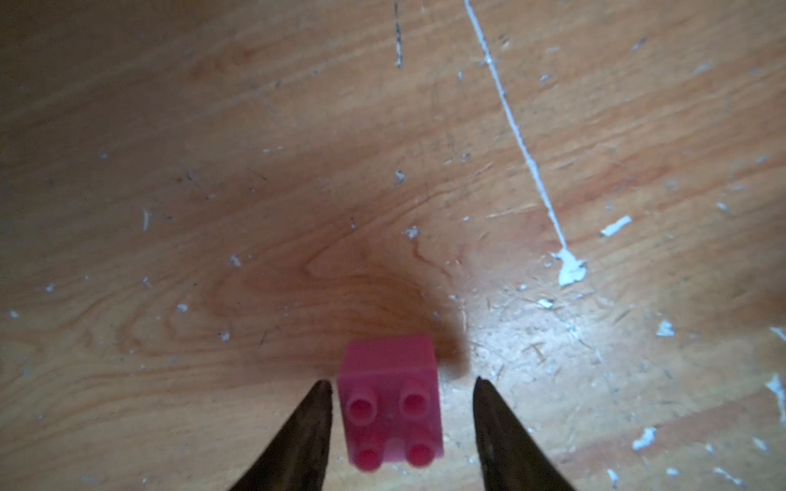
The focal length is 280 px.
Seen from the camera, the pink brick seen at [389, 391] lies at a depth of 3 inches.
